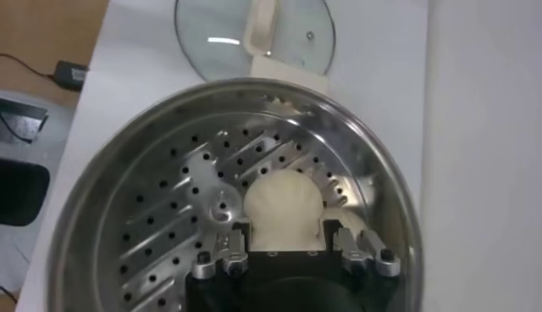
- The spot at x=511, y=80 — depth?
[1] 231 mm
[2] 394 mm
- [2]
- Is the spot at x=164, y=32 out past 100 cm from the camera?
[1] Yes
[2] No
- [2]
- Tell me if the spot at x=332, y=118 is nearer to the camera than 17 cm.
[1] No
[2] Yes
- [1]
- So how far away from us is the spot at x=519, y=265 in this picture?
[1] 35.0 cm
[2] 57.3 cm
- [1]
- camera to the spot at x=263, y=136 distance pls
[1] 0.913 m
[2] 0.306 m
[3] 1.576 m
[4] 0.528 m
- [2]
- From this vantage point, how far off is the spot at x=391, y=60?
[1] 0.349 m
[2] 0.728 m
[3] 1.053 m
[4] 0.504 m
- [4]
